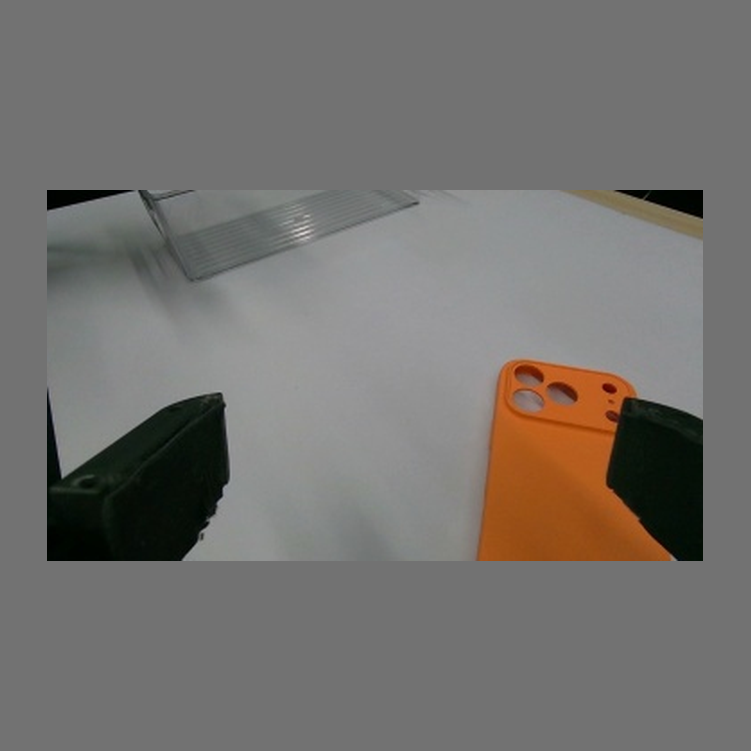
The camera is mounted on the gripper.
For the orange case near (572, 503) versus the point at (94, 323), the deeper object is the point at (94, 323).
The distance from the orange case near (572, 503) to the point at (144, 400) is 25 centimeters.
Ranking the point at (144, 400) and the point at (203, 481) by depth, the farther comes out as the point at (144, 400).
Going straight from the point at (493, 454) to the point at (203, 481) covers 15 centimeters.
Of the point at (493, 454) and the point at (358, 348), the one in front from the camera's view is the point at (493, 454).
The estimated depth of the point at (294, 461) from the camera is 21 centimeters.
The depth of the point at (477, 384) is 24 centimeters.
